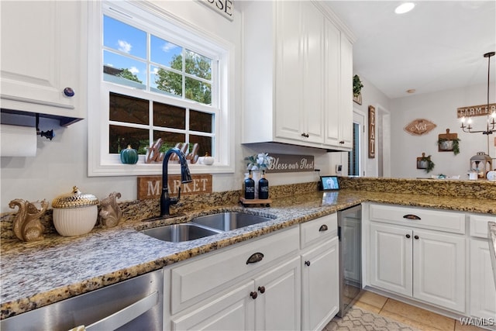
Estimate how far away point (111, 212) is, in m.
1.183
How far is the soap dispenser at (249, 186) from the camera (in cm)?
178.2
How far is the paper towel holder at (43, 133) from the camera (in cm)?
104.6
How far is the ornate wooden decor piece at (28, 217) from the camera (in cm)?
95.3
